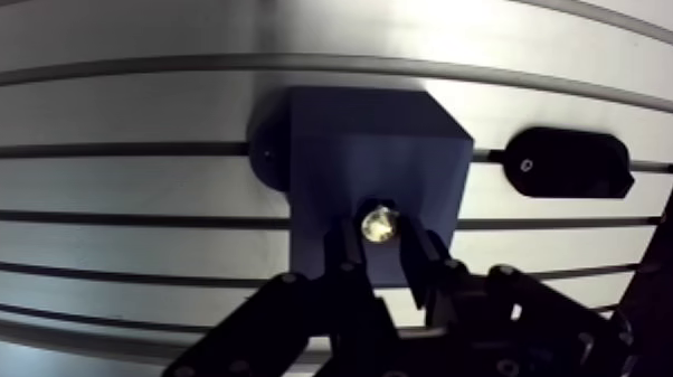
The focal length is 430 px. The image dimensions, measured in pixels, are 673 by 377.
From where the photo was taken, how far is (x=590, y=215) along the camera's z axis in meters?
0.285

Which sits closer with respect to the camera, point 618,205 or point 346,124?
point 346,124

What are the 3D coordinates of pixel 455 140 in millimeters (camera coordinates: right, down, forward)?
(48, -19, 169)

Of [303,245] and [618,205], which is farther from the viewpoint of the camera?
[618,205]

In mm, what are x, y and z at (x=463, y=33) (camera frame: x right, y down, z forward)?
(69, -83, 214)

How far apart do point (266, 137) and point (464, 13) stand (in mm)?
125

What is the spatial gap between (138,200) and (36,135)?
0.261 ft

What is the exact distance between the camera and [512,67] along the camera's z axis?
22.5 cm

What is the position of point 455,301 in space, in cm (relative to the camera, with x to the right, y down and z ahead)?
(3.3, 3.1, 11.2)

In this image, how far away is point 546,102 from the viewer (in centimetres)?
23.7

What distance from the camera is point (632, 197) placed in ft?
0.921

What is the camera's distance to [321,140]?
0.538ft

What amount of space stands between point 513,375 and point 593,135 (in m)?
0.223

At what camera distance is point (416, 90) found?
22.8 cm

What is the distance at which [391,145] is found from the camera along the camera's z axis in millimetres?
168

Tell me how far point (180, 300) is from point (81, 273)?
0.081 metres

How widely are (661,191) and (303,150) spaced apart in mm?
307

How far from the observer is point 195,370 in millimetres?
88

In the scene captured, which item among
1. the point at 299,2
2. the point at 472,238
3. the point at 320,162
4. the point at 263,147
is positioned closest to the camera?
the point at 320,162

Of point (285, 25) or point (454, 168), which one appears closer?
point (454, 168)

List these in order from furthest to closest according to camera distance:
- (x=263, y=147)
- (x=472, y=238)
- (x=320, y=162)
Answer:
(x=472, y=238), (x=263, y=147), (x=320, y=162)

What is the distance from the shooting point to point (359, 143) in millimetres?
166

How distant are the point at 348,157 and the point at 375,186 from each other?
17 mm
